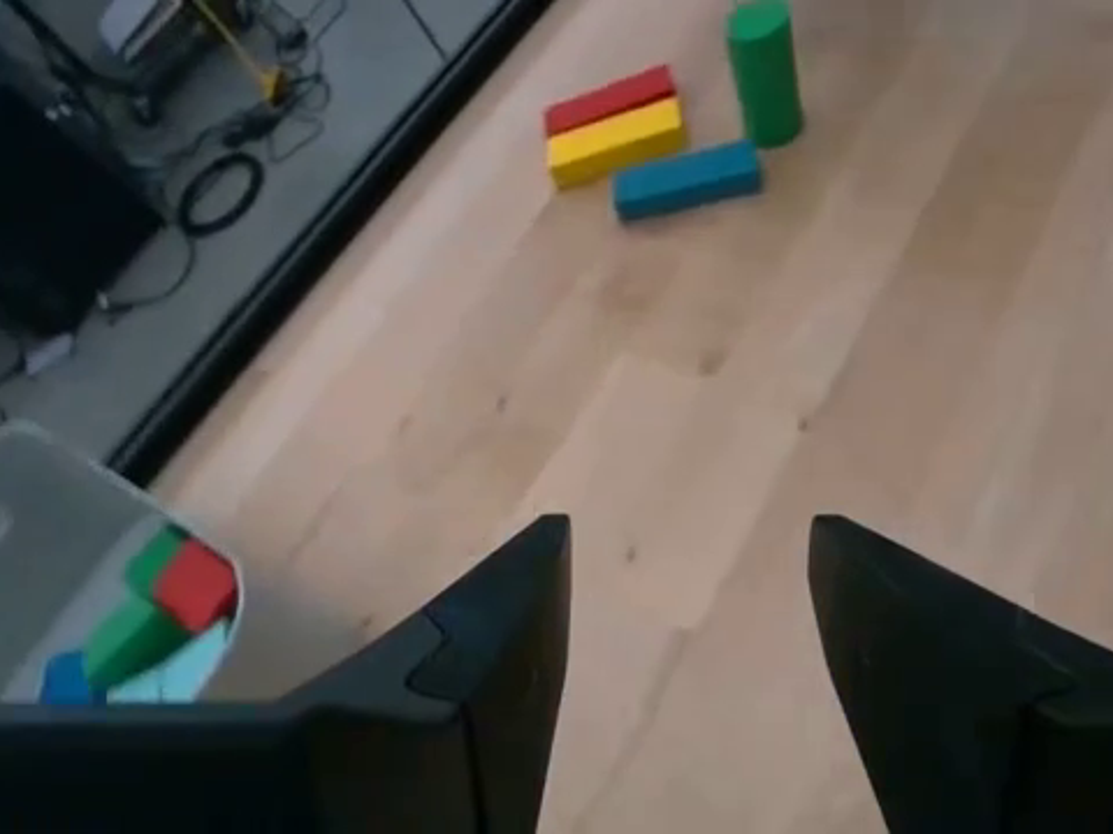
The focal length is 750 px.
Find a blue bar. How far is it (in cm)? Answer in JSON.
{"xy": [696, 177], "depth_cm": 36.6}
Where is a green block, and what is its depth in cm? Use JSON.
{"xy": [135, 638], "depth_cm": 31.3}
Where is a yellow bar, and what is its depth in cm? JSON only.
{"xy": [636, 137], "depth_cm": 39.2}
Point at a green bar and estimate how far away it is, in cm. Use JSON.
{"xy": [764, 103], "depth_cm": 35.7}
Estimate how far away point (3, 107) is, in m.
1.917
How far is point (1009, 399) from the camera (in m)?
0.275
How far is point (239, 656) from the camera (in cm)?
23.9
